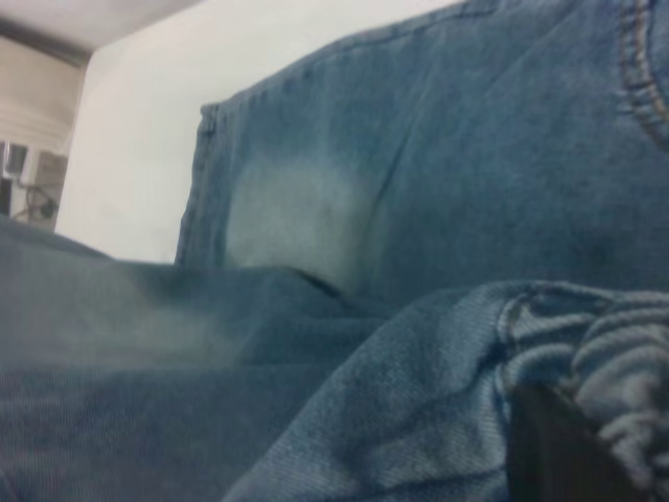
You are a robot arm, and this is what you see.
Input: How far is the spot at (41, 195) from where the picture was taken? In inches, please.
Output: Looks like 64.1 in.
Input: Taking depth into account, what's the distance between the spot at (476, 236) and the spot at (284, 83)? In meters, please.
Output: Straight line: 0.217 m.
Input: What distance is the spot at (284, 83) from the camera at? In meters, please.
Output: Looks like 0.447 m.
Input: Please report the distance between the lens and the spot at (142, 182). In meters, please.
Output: Somewhere near 0.668 m.
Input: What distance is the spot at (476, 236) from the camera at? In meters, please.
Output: 0.289 m, roughly.
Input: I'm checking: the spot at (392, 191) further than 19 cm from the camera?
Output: yes
